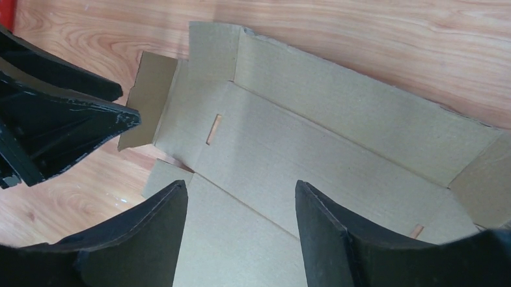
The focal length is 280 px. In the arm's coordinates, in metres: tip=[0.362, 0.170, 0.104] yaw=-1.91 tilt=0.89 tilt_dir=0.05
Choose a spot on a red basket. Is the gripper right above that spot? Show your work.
Red basket: at (4, 12)
Spot straight below the gripper: (281, 168)
Gap right in the image: about -0.360 m
Gap up in the image: about 0.188 m
Image right, in the arm's axes = (cos(yaw), sin(yaw)) = (cos(-1.91), sin(-1.91)) = (-0.333, -0.943)
Image up, in the arm's axes = (-sin(yaw), cos(yaw)) = (0.943, -0.333)
Move = gap right * image right + gap up * image up = -0.360 * (-0.333, -0.943) + 0.188 * (0.943, -0.333) = (0.297, 0.277) m
Goal = tip + move = (0.362, 0.170) + (0.297, 0.277) = (0.659, 0.447) m
Length of the move = sqrt(0.297^2 + 0.277^2) = 0.406 m
Lined up (within 0.02 m)? 0.406 >= 0.02, so no
